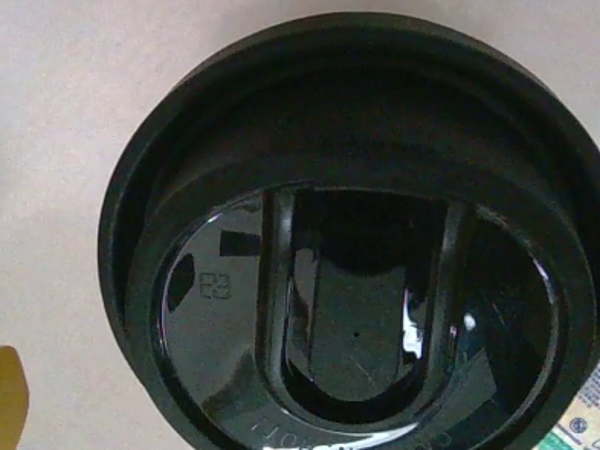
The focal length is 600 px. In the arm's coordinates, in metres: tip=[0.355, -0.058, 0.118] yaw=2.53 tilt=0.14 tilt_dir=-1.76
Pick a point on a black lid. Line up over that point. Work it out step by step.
Black lid: at (356, 255)
Going straight down, the gripper lands at: (323, 378)
Error right in the picture ≈ 0.004 m
Error up in the picture ≈ 0.024 m
Picture right, in the arm's axes = (cos(yaw), sin(yaw)) = (cos(2.53), sin(2.53)) = (-0.819, 0.574)
Picture up, in the arm's axes = (-sin(yaw), cos(yaw)) = (-0.574, -0.819)
Move = error right * picture right + error up * picture up = 0.004 * (-0.819, 0.574) + 0.024 * (-0.574, -0.819) = (-0.017, -0.017) m
Target = tip + move = (0.355, -0.058) + (-0.017, -0.017) = (0.338, -0.075) m
Distance to move = sqrt((-0.017)^2 + (-0.017)^2) = 0.024 m
Lined up before the move (within 0.02 m)? 0.024 >= 0.02, so no
